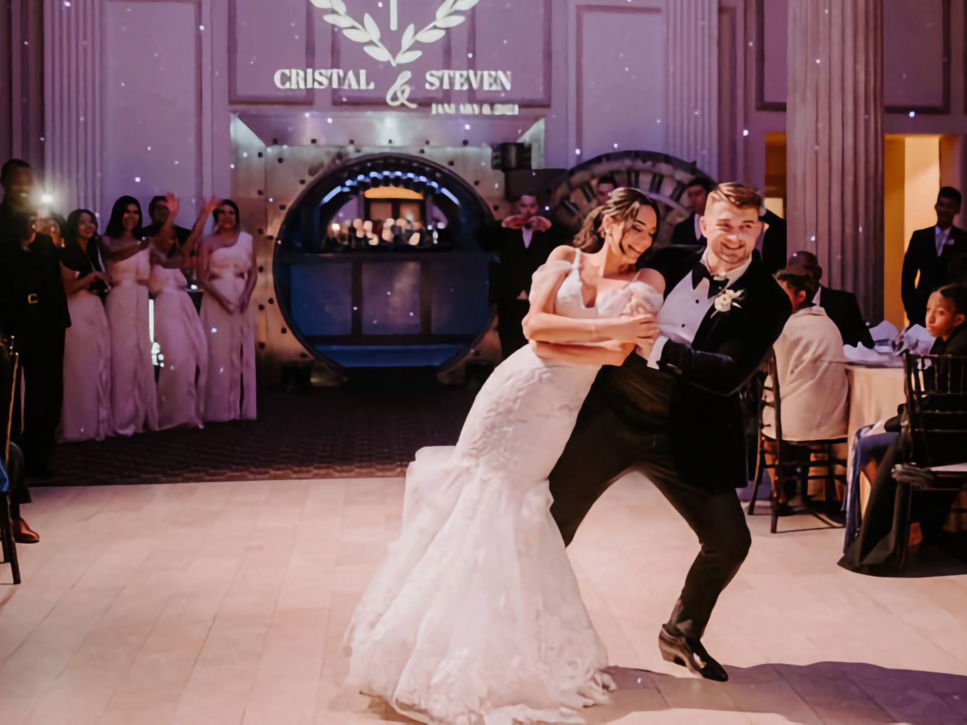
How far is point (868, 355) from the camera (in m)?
4.910
